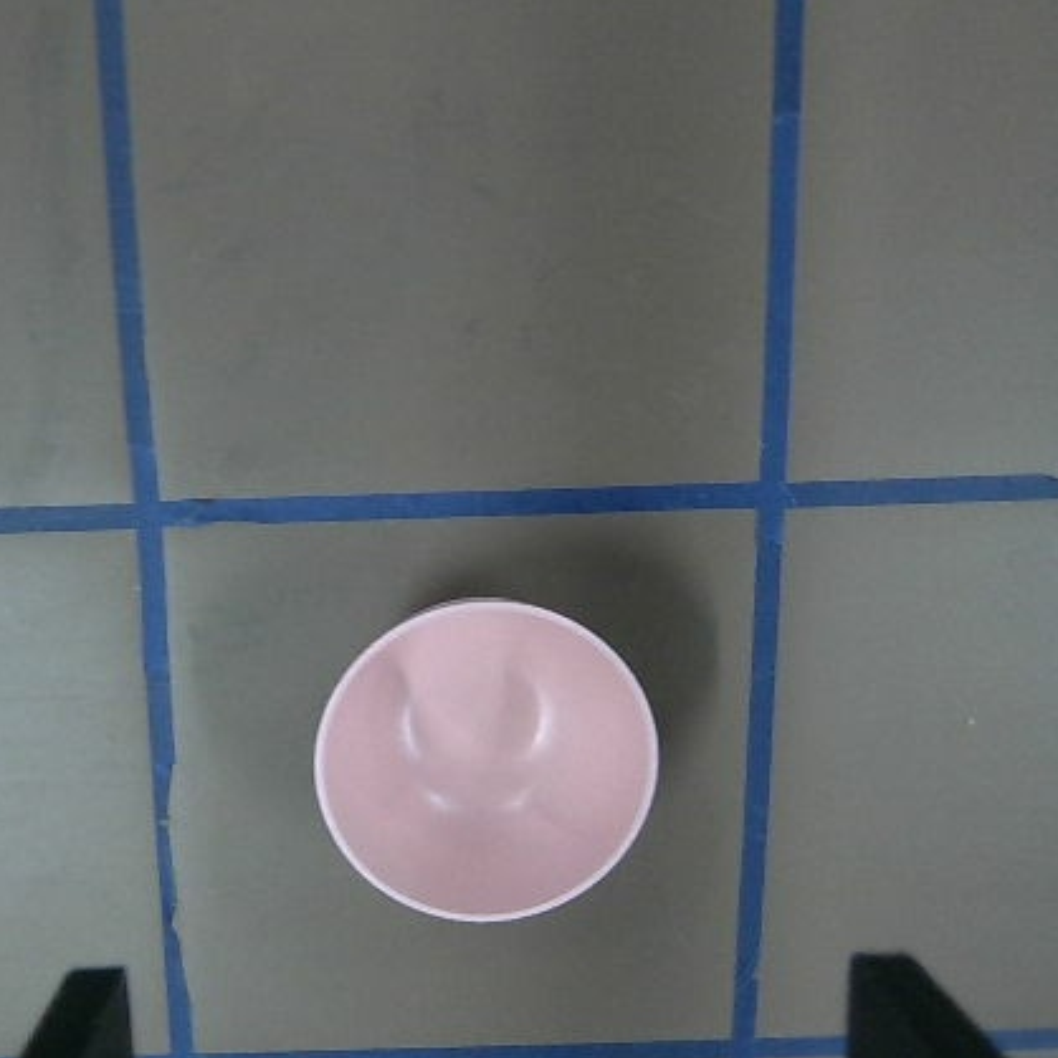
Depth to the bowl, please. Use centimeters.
46.6 cm
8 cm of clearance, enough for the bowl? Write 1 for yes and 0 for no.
0
